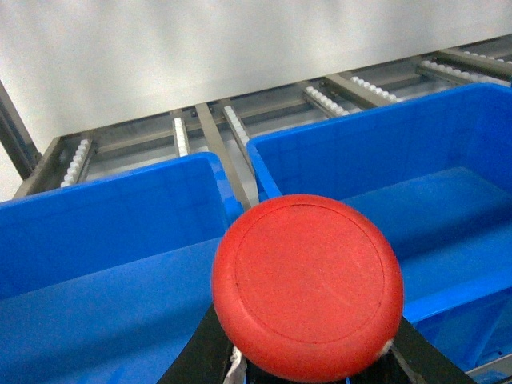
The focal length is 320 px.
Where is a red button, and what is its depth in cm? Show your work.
Pixel: (308, 289)
Opposite edges: (212, 288), (403, 288)
Size in the image = 403 − 212 = 191 px
Actual size ≈ 3.8 cm
Distance = focal length × actual size ÷ size in the image = 320 × 3.8 ÷ 191 = 6.4 cm
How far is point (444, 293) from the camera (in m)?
0.229
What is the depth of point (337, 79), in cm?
105.4
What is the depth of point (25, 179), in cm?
83.8
